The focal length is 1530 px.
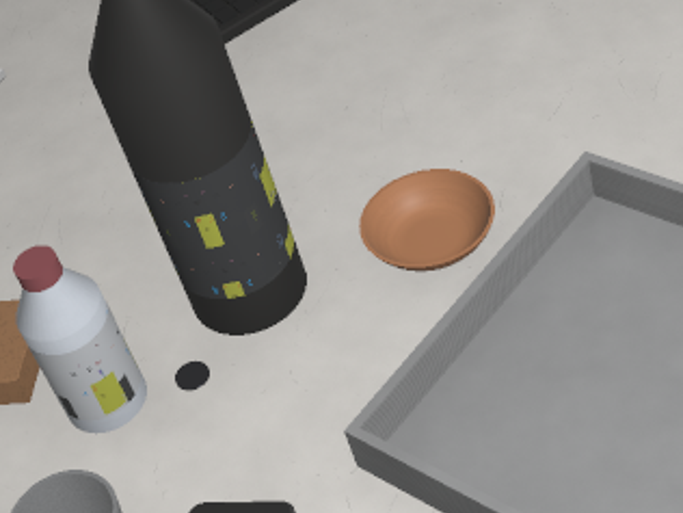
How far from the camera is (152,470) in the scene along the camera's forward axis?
1034 mm

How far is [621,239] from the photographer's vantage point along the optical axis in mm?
1079

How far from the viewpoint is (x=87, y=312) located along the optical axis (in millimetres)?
1000

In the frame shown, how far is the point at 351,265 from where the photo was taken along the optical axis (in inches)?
44.25

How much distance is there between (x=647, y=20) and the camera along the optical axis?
1.235m

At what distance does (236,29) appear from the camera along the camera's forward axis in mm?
1339

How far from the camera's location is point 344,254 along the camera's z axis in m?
1.133

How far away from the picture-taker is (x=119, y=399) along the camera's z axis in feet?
3.450

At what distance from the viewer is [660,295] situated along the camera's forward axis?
1.038m
